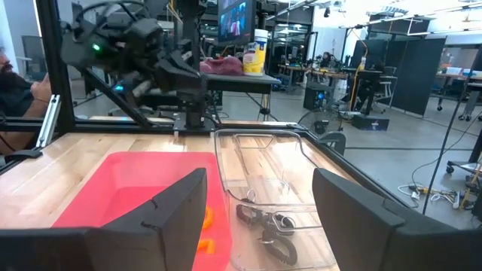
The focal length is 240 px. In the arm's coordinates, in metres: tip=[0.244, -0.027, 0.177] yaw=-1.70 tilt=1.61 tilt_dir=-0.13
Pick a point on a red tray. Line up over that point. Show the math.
Red tray: at (132, 175)
Where the gripper would land: below the picture
Error right in the picture ≈ -0.189 m
Error up in the picture ≈ 0.301 m
Picture right, in the arm's axes = (cos(yaw), sin(yaw)) = (cos(-1.70), sin(-1.70)) = (-0.129, -0.992)
Picture up, in the arm's axes = (-sin(yaw), cos(yaw)) = (0.992, -0.129)
Move = error right · picture right + error up · picture up = -0.189 · (-0.129, -0.992) + 0.301 · (0.992, -0.129) = (0.323, 0.149) m
New position = tip + move = (0.244, -0.027) + (0.323, 0.149) = (0.567, 0.122) m
Distance to move = √(0.323² + 0.149²) = 0.356 m
Lined up before the move (within 0.02 m)? 0.356 ≥ 0.02, so no
